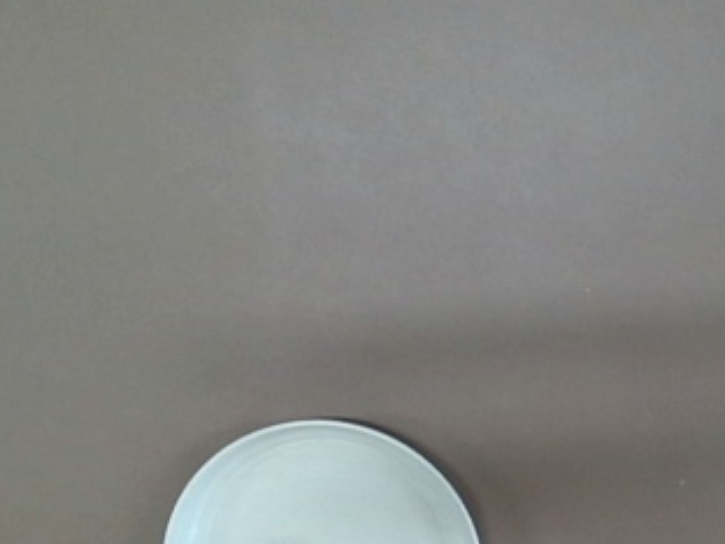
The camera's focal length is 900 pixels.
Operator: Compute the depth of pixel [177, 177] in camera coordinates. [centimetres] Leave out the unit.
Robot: 56.0
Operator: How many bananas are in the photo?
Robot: There are no bananas in the photo.
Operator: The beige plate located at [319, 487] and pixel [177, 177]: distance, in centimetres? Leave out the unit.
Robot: 20.6
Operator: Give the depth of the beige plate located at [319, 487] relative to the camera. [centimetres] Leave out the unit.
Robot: 55.7
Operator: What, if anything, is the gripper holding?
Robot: Nothing visible
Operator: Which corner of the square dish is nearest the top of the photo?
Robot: None; the dish is round
